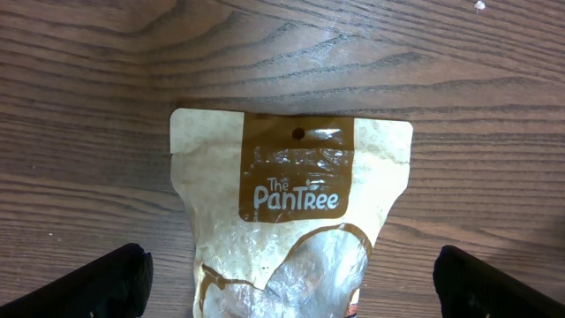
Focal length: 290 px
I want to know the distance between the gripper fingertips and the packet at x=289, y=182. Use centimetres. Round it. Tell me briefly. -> Approximately 8 cm.
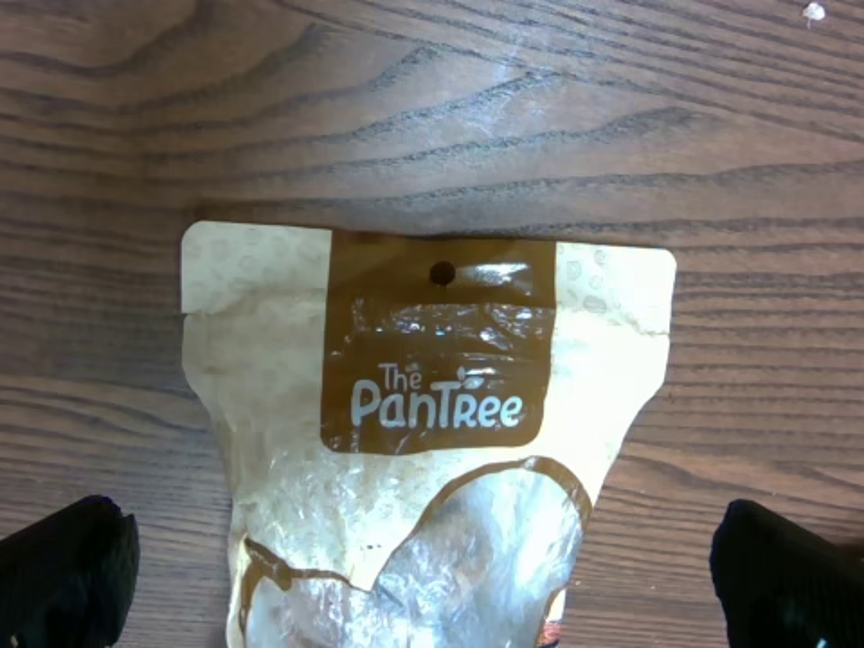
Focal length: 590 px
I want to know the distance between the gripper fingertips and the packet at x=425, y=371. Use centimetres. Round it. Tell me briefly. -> Approximately 8 cm.
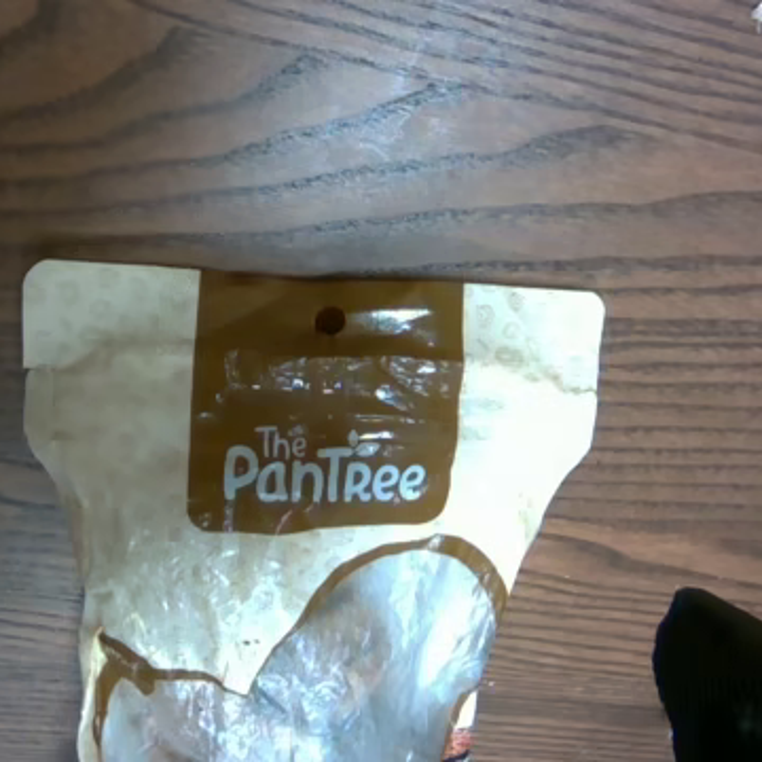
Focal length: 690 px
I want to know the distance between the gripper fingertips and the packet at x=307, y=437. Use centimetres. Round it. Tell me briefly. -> Approximately 8 cm.
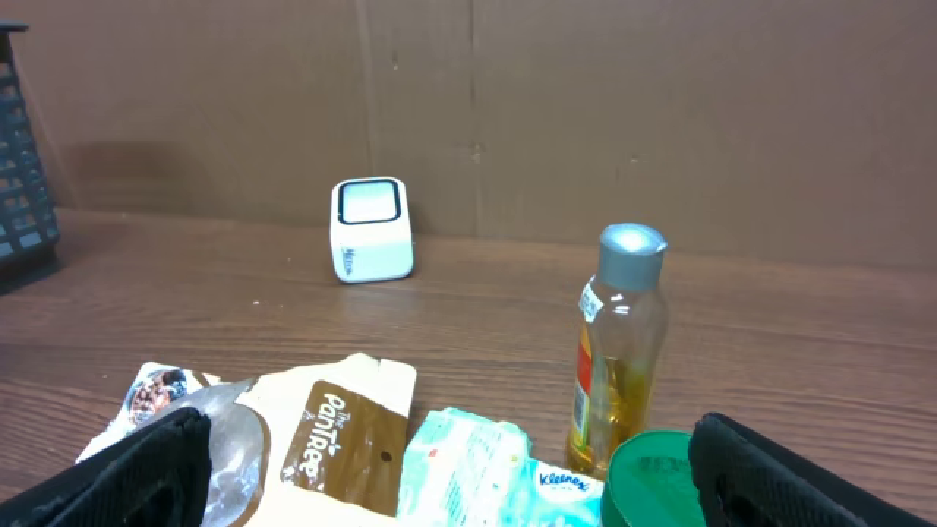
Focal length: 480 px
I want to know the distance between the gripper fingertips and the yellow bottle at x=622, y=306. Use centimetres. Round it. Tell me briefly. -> Approximately 17 cm.
